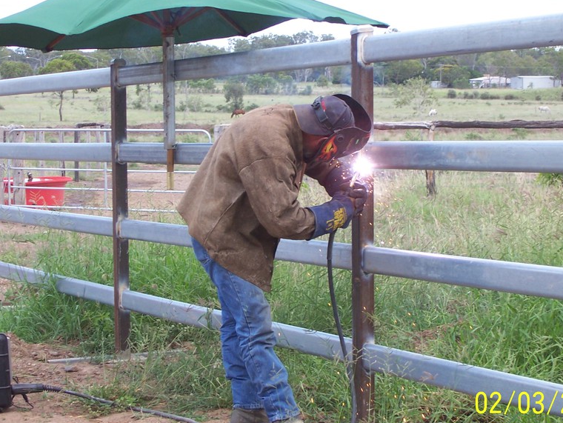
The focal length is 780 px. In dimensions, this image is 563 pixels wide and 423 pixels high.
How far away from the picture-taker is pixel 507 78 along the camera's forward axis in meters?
69.8

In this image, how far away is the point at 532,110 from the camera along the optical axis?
57898 millimetres

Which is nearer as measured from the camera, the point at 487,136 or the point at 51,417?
the point at 51,417

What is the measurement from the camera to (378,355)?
357 cm

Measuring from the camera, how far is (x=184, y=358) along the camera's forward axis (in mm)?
4477

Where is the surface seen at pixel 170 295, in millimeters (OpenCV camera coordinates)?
(-752, 569, 5300)

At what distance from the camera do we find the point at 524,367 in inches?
151

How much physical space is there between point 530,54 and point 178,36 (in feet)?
216

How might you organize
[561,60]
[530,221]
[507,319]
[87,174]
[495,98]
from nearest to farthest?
[507,319] → [530,221] → [87,174] → [561,60] → [495,98]

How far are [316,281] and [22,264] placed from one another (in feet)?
11.4

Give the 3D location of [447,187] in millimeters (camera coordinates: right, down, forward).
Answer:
(2448, -362, 11405)

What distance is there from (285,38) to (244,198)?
552 inches

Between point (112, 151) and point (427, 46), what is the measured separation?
242cm

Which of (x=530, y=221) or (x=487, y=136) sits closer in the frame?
(x=530, y=221)

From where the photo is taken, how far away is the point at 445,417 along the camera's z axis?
3776 millimetres

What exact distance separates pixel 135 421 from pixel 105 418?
0.66ft

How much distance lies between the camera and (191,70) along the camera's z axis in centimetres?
453

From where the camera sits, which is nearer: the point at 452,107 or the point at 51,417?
the point at 51,417

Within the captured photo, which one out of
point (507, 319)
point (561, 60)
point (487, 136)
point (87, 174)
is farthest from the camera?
point (561, 60)

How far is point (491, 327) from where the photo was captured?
13.3ft

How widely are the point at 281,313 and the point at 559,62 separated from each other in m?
55.7

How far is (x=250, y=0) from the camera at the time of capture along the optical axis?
13.3 feet

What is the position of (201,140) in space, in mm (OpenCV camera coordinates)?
(-3037, -2715, 29734)
